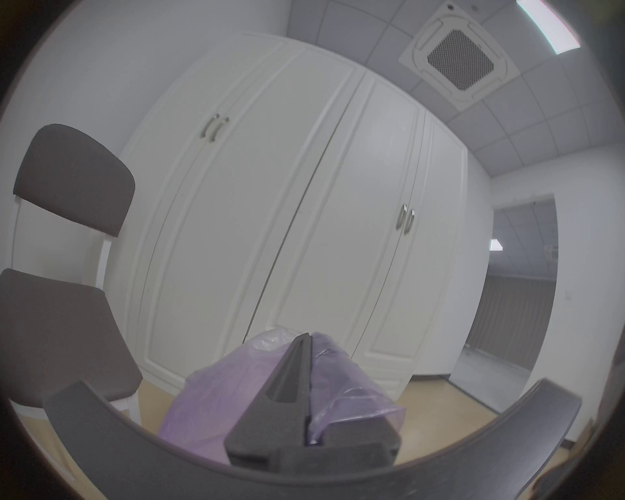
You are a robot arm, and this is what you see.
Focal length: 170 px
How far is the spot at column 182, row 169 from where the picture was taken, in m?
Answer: 0.450 m from the camera.
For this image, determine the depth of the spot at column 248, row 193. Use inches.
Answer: It's roughly 19.7 in from the lens.
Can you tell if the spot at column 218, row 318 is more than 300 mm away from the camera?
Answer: Yep.
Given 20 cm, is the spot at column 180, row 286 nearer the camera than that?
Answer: Nope.
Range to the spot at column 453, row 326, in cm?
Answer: Maybe 140.6 cm.
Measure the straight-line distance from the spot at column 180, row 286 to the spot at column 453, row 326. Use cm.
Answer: Looks like 230.6 cm.
